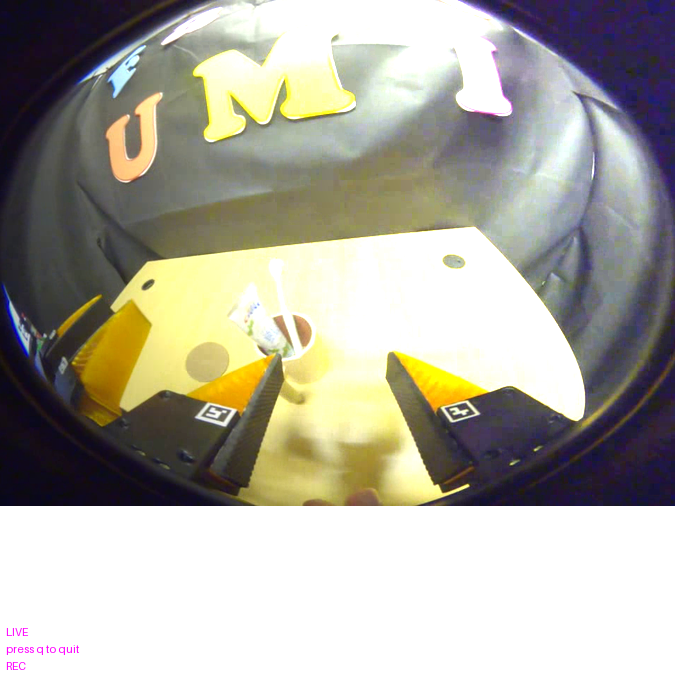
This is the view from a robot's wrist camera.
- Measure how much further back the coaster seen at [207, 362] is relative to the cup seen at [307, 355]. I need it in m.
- 0.076 metres.
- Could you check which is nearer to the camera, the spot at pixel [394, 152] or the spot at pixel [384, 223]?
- The spot at pixel [394, 152].
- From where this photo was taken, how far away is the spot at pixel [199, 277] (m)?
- 0.532 metres.
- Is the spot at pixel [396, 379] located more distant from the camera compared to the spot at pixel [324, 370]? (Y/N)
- N.
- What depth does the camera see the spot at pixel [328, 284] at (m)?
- 0.460 metres.
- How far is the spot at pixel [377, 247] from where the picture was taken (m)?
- 0.555 metres.
